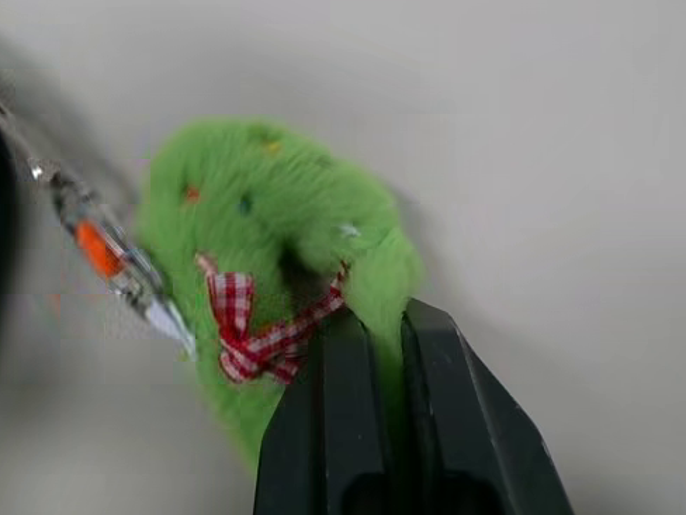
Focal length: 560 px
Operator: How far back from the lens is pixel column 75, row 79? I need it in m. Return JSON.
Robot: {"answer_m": 0.129}
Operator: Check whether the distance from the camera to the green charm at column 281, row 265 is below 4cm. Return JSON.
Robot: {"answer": false}
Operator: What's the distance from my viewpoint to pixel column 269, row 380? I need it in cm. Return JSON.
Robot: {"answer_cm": 8.9}
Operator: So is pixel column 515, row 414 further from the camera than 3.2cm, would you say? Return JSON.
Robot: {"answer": true}
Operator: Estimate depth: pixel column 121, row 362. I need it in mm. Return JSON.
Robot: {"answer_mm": 107}
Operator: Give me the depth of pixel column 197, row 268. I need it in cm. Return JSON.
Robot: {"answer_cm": 9.3}
